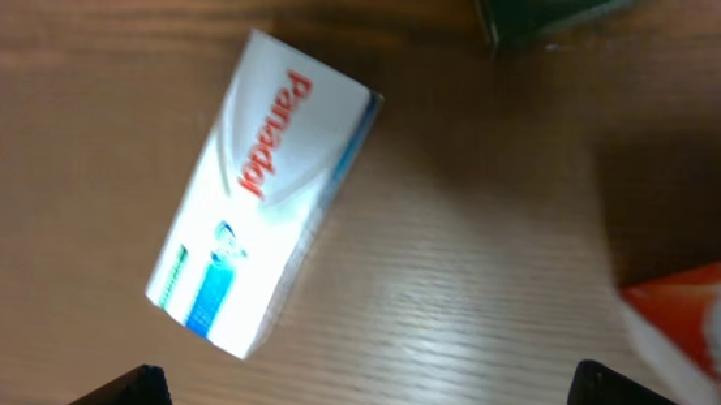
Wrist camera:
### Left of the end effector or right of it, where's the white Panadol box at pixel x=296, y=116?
left

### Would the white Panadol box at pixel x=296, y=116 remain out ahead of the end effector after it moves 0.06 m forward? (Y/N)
Y

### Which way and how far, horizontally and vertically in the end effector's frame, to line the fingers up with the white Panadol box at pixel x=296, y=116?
left by 0.022 m; up by 0.043 m

